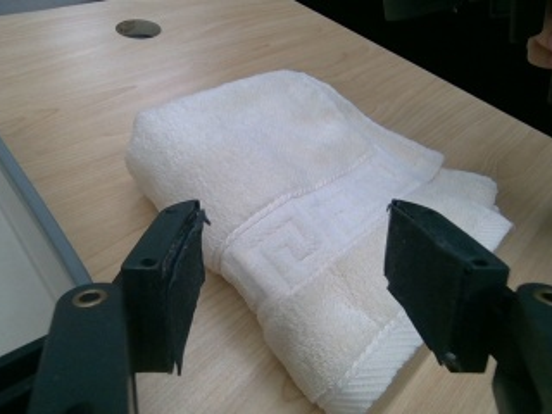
Input: What depth would a depth sensor at the camera report for point [402, 240] in cm?
Output: 9.3 centimeters.
Input: What depth would a depth sensor at the camera report for the towel at [287, 173] in cm?
Output: 21.6 centimeters.
Input: What depth would a depth sensor at the camera report for point [204, 102] in cm?
Output: 24.0 centimeters.
Input: What depth would a depth sensor at the camera report for point [439, 257] in cm?
Output: 7.9 centimeters.
Input: What depth would a depth sensor at the camera report for point [235, 66] in cm?
Output: 39.1 centimeters.
